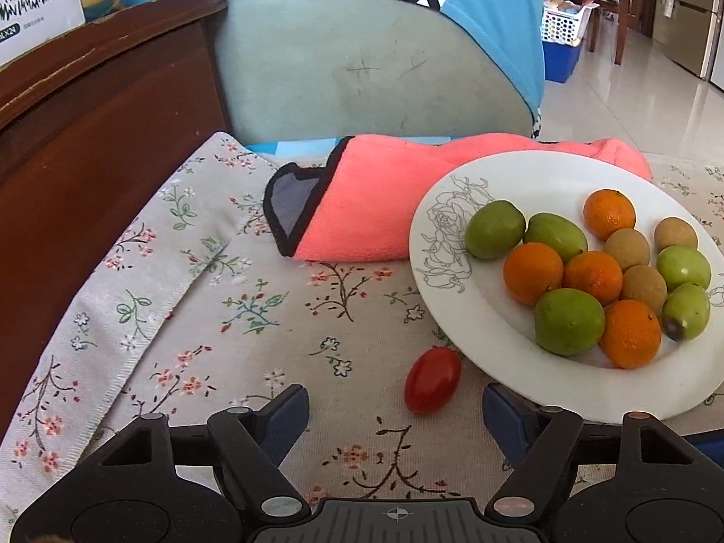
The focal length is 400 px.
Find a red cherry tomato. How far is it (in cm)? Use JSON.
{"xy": [433, 380], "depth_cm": 15.6}
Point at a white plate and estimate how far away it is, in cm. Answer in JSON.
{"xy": [441, 269], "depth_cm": 19.7}
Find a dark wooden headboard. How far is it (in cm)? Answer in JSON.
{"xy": [80, 130], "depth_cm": 16.7}
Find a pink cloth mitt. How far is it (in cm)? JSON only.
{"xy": [377, 205], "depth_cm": 23.6}
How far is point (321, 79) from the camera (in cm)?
33.4
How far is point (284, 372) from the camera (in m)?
0.179
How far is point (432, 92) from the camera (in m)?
0.335
